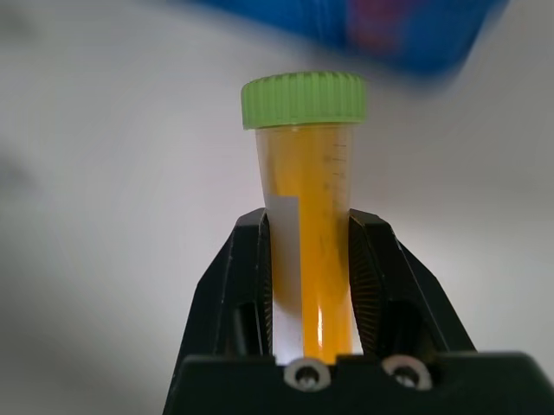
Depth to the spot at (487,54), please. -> about 13.1 cm
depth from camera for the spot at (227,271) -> about 7.1 cm
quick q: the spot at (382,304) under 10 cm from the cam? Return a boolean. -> true
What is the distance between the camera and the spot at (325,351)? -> about 9.6 cm
